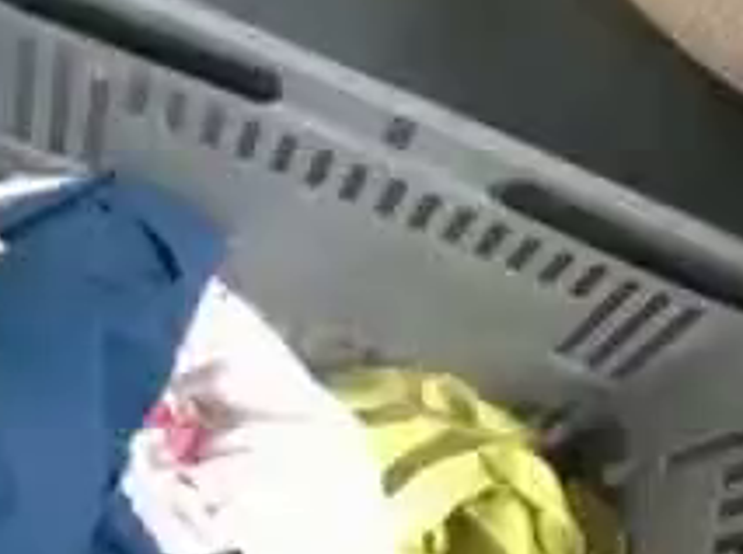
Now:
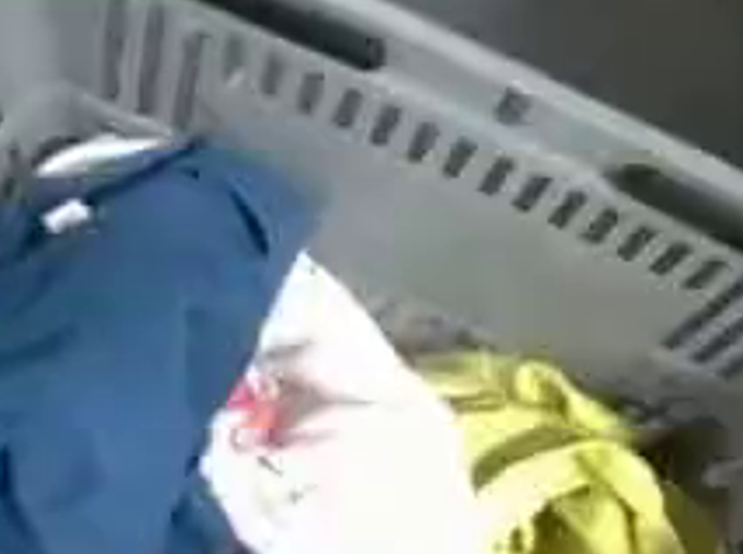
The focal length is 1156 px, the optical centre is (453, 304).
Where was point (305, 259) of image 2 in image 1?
[216, 285]
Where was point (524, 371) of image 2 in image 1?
[431, 383]
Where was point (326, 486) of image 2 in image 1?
[242, 498]
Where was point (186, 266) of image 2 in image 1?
[100, 295]
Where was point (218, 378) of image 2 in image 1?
[134, 399]
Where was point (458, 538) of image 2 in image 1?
[373, 542]
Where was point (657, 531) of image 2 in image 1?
[560, 526]
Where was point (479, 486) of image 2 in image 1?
[391, 492]
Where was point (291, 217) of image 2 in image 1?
[200, 244]
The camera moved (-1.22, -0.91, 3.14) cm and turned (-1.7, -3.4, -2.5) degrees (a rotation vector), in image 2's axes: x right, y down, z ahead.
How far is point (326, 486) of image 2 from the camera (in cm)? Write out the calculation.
In image 1: (242, 498)
Lens distortion: small
With the camera's turn undone = (242, 498) rotated by (1.7, 3.4, 2.5) degrees = (306, 454)
Parallax in y = 454 - 486 = -32 px
Pixels from centre = 454 - 304 = 150 px
Depth = (focal length * move down - pixels from centre * move ahead) / parallax = (1156 * (-0.91) - 150 * 3.14) / (-32) = (-1051.96 - 471) / (-32) = -1522.96 / (-32) = 47.6 cm
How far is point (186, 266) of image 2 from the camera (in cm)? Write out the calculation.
In image 1: (100, 295)
Lens distortion: small
With the camera's turn undone = (100, 295) rotated by (1.7, 3.4, 2.5) degrees = (175, 247)
Parallax in y = 247 - 266 = -19 px
Pixels from centre = 247 - 304 = -57 px
Depth = (focal length * move down - pixels from centre * move ahead) / parallax = (1156 * (-0.91) - (-57) * 3.14) / (-19) = (-1051.96 - (-178.98)) / (-19) = -872.98 / (-19) = 45.9 cm
